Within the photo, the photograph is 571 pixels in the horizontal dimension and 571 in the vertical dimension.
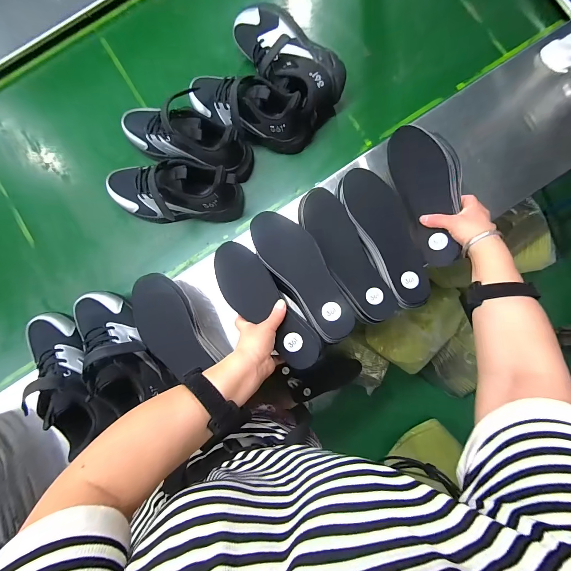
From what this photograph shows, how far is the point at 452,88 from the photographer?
1.769ft

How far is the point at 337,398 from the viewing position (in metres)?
1.012

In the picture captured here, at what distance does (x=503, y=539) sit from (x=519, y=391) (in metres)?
0.144

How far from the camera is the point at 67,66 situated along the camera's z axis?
1.804ft

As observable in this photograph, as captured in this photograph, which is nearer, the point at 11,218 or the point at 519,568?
the point at 519,568

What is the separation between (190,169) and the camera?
449 millimetres

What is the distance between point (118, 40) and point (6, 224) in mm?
434

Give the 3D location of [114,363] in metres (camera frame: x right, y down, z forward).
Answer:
(-0.248, 0.113, 0.397)

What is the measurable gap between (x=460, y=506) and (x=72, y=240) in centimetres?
68.9

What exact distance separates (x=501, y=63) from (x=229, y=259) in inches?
25.10

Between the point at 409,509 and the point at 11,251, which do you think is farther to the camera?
the point at 11,251

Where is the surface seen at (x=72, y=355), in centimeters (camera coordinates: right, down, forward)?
(-33.8, 11.1, 43.5)

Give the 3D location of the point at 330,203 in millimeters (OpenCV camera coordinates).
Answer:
(74, -135, 454)

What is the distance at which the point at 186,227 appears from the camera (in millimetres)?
577

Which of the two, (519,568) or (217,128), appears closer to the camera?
(519,568)

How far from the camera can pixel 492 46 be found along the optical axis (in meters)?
0.546

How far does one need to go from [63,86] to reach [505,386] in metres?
0.890

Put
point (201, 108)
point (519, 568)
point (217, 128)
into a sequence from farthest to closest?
point (201, 108)
point (217, 128)
point (519, 568)

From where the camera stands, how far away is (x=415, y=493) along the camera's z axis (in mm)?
236

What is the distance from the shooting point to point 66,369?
0.417m

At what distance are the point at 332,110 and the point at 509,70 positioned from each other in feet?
1.094

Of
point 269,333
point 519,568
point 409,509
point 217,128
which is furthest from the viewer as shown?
point 217,128

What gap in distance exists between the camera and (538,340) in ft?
0.966
